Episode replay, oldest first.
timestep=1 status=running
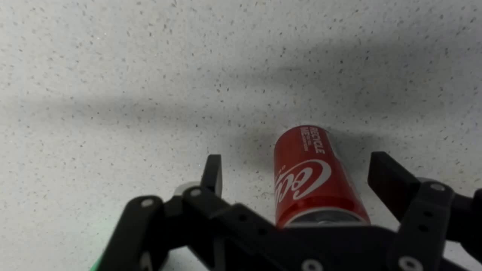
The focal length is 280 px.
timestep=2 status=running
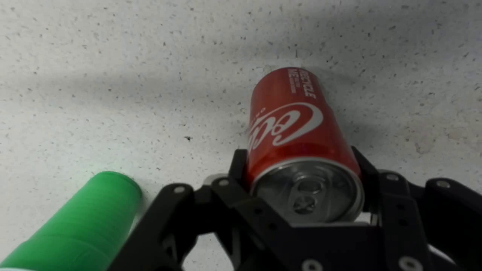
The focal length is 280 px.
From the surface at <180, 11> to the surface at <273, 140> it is 12.3 cm.
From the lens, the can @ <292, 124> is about 13.4 cm away.
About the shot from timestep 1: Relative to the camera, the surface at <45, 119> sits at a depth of 25.7 cm.
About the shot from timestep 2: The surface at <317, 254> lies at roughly 7.3 cm from the camera.
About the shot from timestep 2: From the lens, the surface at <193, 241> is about 12.1 cm away.
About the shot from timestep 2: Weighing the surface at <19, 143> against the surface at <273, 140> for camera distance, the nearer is the surface at <273, 140>.
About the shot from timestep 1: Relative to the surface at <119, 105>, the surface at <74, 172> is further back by 4.2 cm.
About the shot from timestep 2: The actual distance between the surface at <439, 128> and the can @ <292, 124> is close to 16.0 cm.
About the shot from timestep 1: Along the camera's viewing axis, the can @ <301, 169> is 17.7 cm out.
